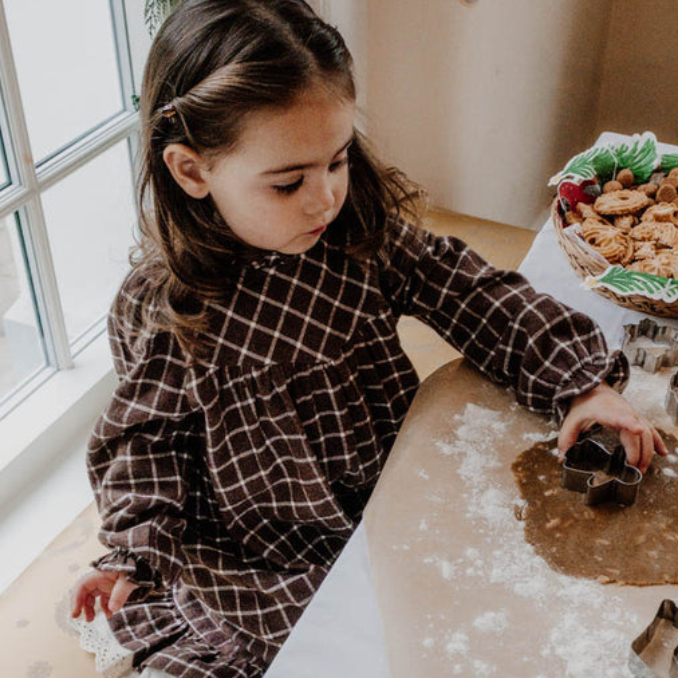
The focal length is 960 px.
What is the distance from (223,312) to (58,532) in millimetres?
723

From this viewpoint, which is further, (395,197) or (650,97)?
(650,97)

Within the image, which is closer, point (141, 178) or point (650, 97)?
point (141, 178)

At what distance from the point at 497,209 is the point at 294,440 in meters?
1.55

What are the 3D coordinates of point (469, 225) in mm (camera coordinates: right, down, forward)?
(303, -262, 2227)

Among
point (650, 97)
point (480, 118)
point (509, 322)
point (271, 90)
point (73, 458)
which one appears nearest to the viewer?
point (271, 90)

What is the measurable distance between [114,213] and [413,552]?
1281 mm

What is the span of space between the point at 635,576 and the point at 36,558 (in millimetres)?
1073

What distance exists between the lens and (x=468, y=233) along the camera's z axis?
2.19m

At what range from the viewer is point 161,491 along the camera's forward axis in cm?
114

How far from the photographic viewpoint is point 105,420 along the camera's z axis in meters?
1.15

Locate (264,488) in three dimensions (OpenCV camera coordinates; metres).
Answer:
(-0.09, 0.18, 1.15)

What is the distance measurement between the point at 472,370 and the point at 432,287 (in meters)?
0.12

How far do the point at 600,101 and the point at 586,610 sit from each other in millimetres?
2584

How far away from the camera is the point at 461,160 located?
2311mm

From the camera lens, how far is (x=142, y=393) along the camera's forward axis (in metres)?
1.13

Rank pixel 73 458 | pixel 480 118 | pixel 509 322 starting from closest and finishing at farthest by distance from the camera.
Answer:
pixel 509 322 → pixel 73 458 → pixel 480 118

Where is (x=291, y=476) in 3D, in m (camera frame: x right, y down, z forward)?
(-0.06, 0.16, 1.15)

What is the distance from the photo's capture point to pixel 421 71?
2.15m

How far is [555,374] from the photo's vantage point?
103 cm

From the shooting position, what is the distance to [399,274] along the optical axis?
3.86 feet

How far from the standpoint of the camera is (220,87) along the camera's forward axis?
0.96 m

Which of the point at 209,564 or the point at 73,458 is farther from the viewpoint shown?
the point at 73,458
